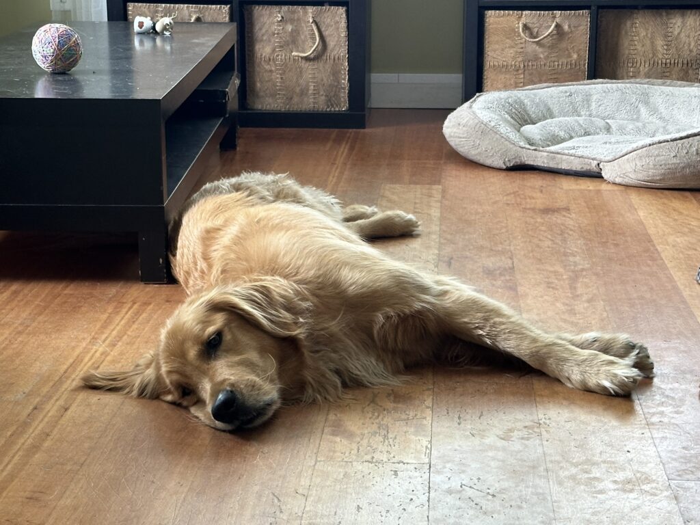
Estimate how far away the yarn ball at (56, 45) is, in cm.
256.4
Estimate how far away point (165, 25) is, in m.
3.441
